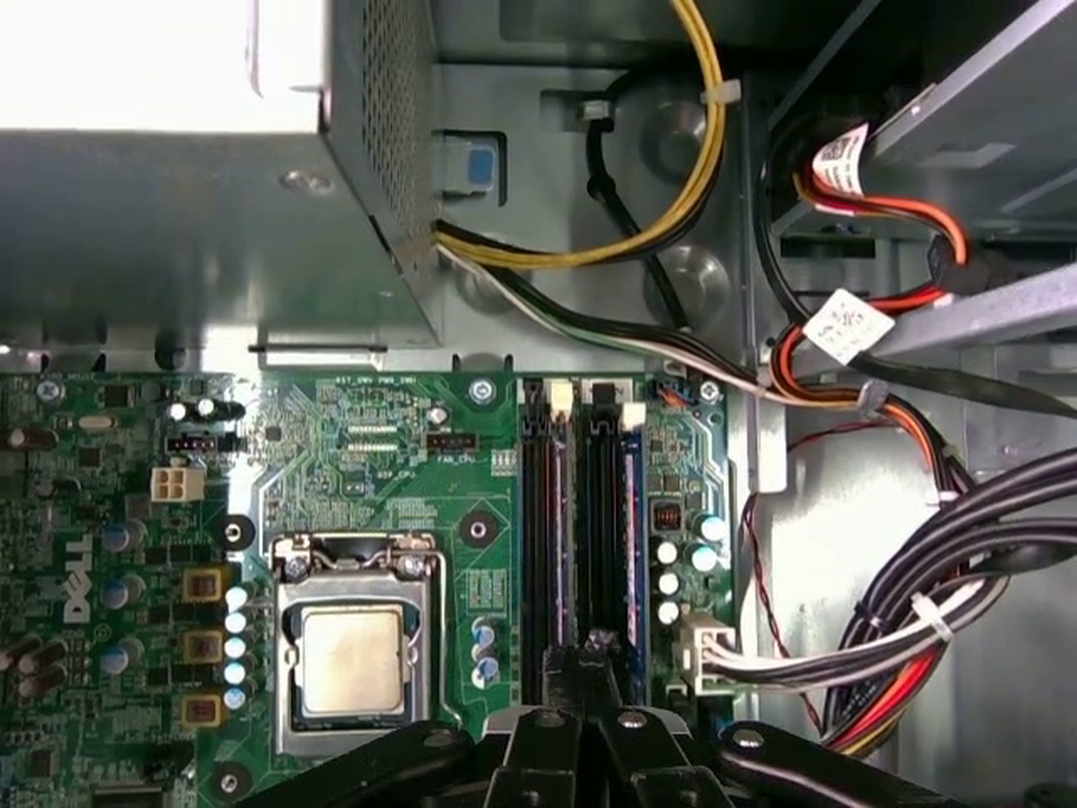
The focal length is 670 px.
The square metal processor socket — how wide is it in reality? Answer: 30 millimeters
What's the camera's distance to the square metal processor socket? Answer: 198 millimeters
